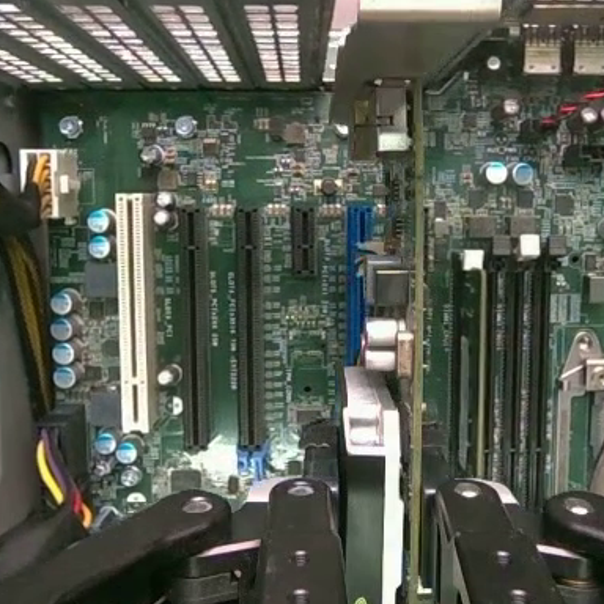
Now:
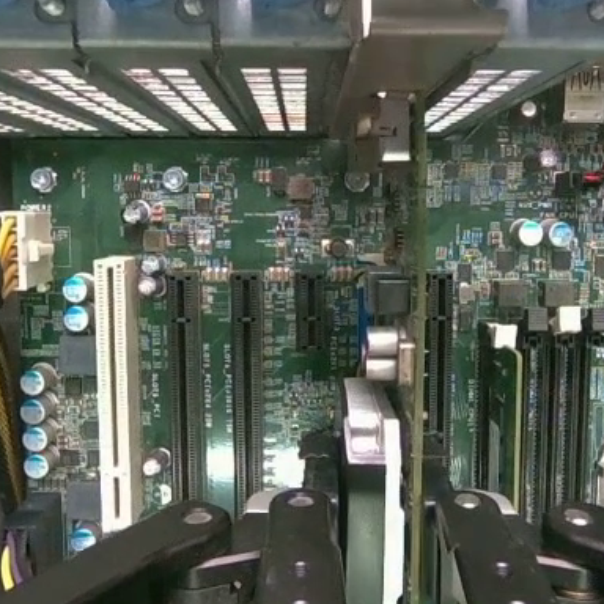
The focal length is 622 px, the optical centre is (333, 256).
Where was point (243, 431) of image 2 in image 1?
[245, 349]
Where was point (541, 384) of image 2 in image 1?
[508, 309]
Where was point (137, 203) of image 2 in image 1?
[153, 147]
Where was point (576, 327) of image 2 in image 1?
[535, 252]
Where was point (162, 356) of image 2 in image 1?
[174, 282]
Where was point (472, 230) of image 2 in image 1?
[446, 172]
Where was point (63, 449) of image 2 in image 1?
[87, 365]
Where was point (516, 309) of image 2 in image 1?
[484, 238]
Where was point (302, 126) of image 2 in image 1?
[297, 77]
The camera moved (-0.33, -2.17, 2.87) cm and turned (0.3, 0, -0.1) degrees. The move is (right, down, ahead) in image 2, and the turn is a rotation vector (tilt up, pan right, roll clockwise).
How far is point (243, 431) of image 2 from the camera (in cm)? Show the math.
In image 1: (245, 349)
Lens distortion: small
Without the rotation = (245, 349) rotated by (-0.3, 0, 0.1) degrees = (245, 352)
Disparity in y = 352 - 431 = -79 px
Pixels from centre = 352 - 256 = 96 px
Depth = (focal length * move down - pixels from centre * move ahead) / disparity = (622 * (-2.17) - 96 * 2.87) / (-79) = (-1349.74 - 275.52) / (-79) = -1625.26 / (-79) = 20.6 cm
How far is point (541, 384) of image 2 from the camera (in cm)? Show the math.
In image 1: (508, 309)
Lens distortion: small
Without the rotation = (508, 309) rotated by (-0.3, 0, 0.1) degrees = (508, 313)
Disparity in y = 313 - 384 = -71 px
Pixels from centre = 313 - 256 = 57 px
Depth = (focal length * move down - pixels from centre * move ahead) / disparity = (622 * (-2.17) - 57 * 2.87) / (-71) = (-1349.74 - 163.59) / (-71) = -1513.33 / (-71) = 21.3 cm
